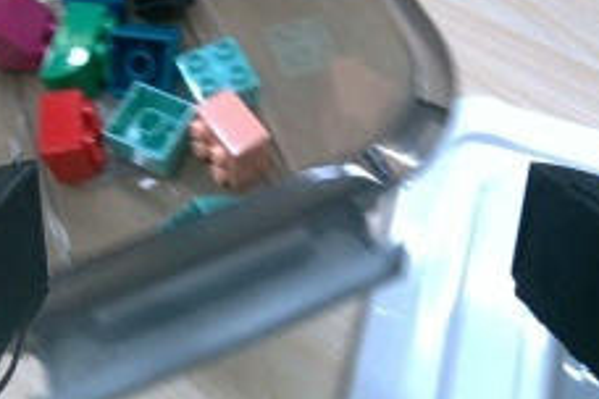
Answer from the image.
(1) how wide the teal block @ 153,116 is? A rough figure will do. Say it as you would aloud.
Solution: thirty-seven millimetres
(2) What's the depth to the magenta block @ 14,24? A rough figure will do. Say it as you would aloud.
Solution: two hundred eighty-seven millimetres
